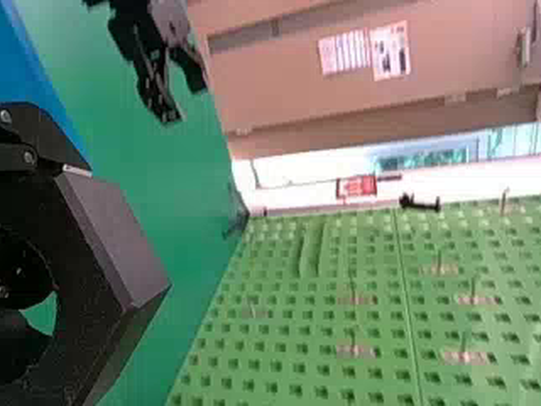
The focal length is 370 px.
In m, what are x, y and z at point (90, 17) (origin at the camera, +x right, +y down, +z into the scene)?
(-0.329, -0.339, 0.637)

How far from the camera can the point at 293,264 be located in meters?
1.070

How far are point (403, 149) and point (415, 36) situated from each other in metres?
1.191

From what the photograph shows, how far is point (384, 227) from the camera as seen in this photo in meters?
1.134

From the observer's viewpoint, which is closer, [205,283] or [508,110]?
[205,283]

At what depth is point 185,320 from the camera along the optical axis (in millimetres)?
857

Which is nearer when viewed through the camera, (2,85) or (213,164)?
(2,85)

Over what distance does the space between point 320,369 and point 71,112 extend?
2.218 feet

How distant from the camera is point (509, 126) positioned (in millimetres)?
2437

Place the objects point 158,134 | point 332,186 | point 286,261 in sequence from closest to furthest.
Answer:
point 158,134, point 286,261, point 332,186

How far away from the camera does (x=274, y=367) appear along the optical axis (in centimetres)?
77.8

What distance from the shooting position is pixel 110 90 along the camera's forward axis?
669 mm

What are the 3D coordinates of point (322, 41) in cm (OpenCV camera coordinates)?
(33.5, -107.0, 246.1)

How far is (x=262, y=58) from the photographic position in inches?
101.78

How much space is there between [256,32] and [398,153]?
163.3 cm

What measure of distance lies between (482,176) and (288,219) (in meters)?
0.749

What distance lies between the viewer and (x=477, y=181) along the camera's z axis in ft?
4.589

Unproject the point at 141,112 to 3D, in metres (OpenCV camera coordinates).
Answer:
(-0.277, -0.194, 0.760)

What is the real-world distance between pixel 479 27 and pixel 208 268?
86.99 inches

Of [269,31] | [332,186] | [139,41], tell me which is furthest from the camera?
[269,31]

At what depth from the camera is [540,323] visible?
75.3cm

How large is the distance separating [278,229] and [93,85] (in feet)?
2.532

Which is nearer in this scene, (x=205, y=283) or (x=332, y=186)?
(x=205, y=283)
